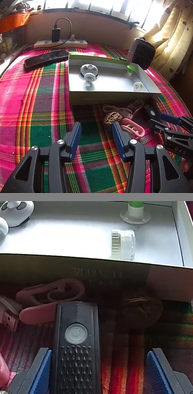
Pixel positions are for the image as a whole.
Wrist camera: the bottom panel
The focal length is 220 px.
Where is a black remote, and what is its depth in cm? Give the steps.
Location: (77, 354)
Endpoints: (53, 353), (100, 354)
Apparent size = √((100 - 53)² + (354 - 353)²) = 47 px
Physical size ≈ 2.5 cm
Distance = focal length · physical size / apparent size = 220 · 2.5 / 47 = 11.7 cm
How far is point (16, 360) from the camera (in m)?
0.13
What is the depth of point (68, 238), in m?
0.21
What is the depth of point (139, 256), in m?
0.19
